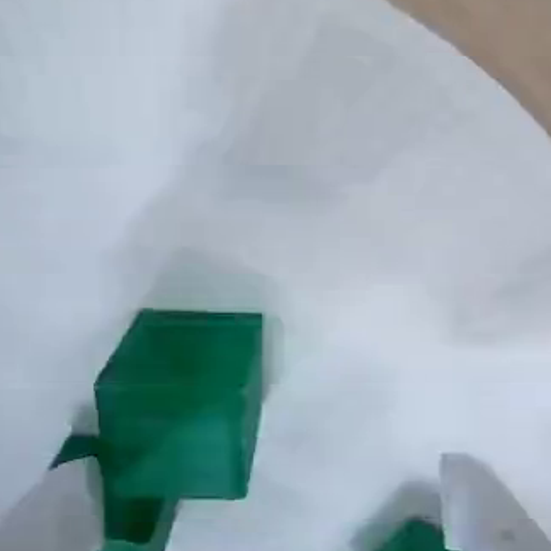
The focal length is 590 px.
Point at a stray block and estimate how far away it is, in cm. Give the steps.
Position in the image: (179, 390)
Opposite edges: (177, 496), (180, 311)
Size in pixels = sqrt((180 - 177)**2 + (496 - 311)**2) = 185 px
Real size ~ 3.3 cm
Depth = focal length * real size / size in pixels = 590 * 3.3 / 185 = 10.5 cm
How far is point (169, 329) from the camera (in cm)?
10.9
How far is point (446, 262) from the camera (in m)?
0.108
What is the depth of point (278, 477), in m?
0.131
